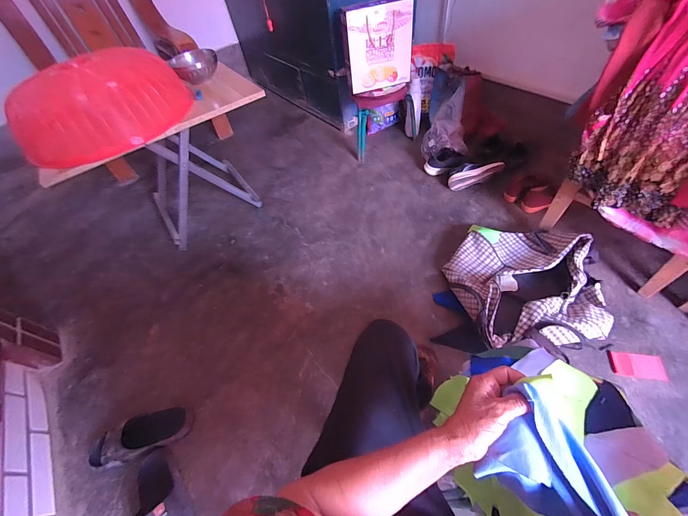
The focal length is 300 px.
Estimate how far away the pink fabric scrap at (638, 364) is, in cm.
85.4
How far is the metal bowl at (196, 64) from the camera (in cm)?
101.8
